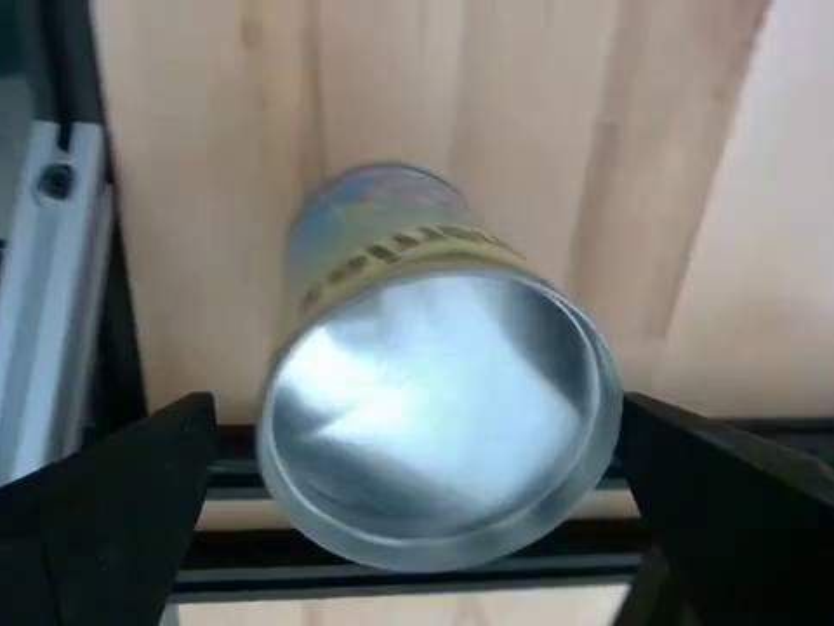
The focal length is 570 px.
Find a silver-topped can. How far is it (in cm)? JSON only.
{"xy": [430, 433], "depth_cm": 11.2}
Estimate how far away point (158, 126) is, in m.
0.164
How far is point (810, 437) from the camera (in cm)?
23.0
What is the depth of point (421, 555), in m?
0.114
